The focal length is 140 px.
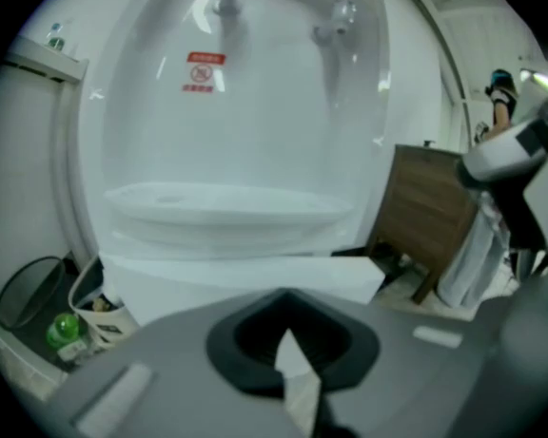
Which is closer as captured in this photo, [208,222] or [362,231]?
[208,222]

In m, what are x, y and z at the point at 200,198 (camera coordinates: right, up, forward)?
(-0.053, 0.015, 0.098)

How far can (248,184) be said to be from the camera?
136 millimetres

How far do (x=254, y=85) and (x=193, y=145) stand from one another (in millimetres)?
78

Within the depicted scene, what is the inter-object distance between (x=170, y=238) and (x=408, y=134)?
1156 millimetres

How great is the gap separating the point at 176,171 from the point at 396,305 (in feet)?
2.908

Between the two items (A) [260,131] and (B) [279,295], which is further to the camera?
(A) [260,131]

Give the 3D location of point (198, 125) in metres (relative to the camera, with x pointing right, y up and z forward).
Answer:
(-0.066, 0.079, 0.104)

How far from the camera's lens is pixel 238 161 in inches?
4.94

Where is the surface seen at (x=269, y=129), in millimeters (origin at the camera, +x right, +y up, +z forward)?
(-5, 85, 123)

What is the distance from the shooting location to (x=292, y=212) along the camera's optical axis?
0.335 ft

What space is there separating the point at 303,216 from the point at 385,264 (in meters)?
1.118

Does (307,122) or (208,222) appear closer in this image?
(208,222)

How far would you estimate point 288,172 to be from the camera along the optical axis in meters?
0.143

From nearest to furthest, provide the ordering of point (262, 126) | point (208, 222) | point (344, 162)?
point (208, 222)
point (262, 126)
point (344, 162)

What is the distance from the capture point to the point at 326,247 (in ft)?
0.514

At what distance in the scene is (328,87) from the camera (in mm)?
119

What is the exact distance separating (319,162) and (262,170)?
2.60 inches

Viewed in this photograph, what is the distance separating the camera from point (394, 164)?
601mm

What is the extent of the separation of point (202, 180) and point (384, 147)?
832 millimetres

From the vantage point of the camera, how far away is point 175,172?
111mm

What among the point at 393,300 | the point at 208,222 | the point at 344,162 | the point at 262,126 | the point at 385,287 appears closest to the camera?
the point at 208,222

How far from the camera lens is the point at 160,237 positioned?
8.3cm
